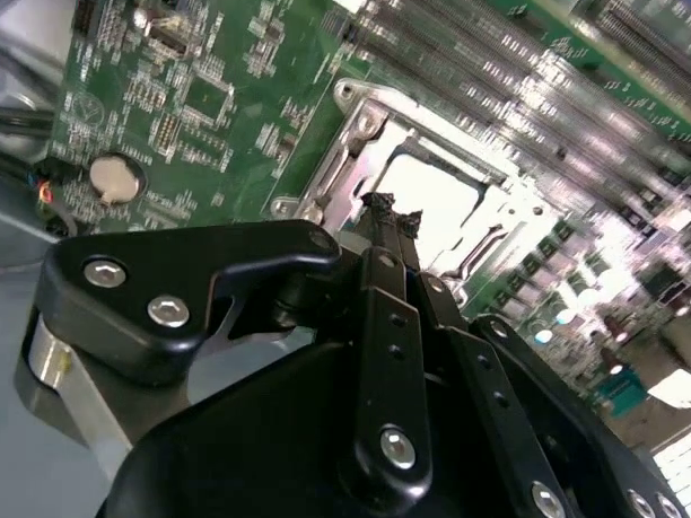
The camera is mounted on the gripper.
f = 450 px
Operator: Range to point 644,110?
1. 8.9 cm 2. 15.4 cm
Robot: 2.
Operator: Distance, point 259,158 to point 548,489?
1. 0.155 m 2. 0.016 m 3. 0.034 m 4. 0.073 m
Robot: 1.
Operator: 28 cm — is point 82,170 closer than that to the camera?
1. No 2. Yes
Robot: 2.
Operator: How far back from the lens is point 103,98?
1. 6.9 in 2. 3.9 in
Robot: 1.
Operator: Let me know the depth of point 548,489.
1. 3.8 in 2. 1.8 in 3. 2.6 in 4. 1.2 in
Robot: 3.
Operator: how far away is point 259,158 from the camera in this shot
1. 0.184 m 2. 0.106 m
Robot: 1.
